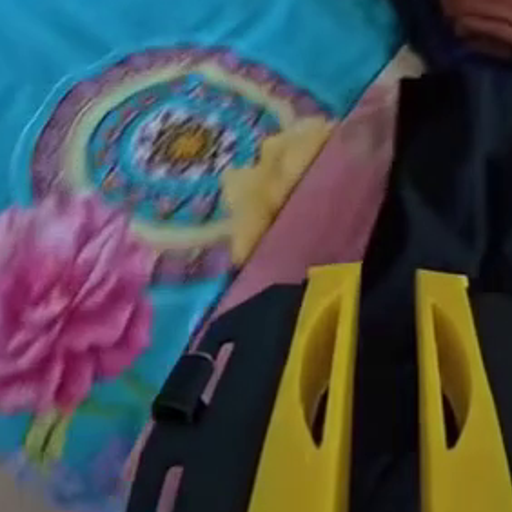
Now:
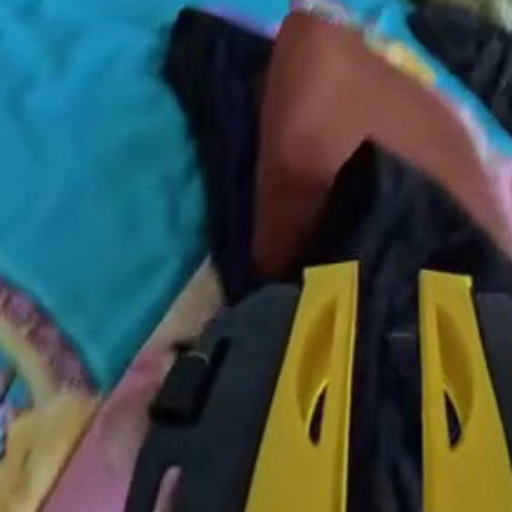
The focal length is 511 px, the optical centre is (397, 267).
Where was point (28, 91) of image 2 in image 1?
out of view
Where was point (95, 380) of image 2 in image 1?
[331, 111]
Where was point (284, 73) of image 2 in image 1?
out of view
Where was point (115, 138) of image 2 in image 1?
out of view
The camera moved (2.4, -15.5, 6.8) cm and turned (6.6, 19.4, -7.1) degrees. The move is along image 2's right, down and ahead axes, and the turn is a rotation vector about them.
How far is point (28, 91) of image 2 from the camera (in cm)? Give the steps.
Match in image 1: out of view, so can't triangulate
Depth ~ 34.1 cm
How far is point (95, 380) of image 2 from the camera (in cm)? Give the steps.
Match in image 1: (331, 111)
Lens distortion: too large to triangulate
Depth ~ 27.4 cm
